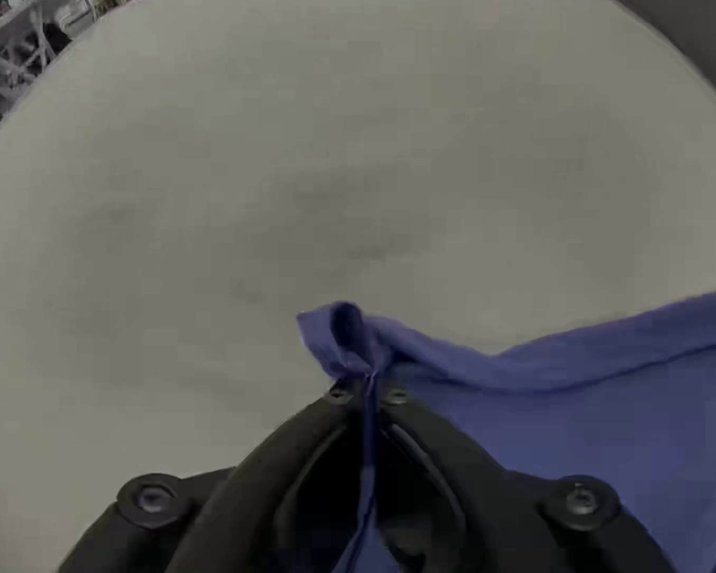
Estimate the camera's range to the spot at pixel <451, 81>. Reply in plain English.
The distance between the camera and the spot at pixel <451, 81> comes out to 0.23 m.
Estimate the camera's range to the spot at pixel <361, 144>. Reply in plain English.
The distance between the camera and the spot at pixel <361, 144> comes out to 0.22 m.
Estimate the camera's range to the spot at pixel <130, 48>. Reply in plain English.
The distance between the camera and the spot at pixel <130, 48> comes out to 0.31 m.
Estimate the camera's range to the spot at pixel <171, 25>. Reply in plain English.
The distance between the camera and the spot at pixel <171, 25> comes out to 0.33 m.
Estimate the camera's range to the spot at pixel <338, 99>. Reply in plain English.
The distance between the camera and the spot at pixel <338, 99> comes out to 0.23 m.
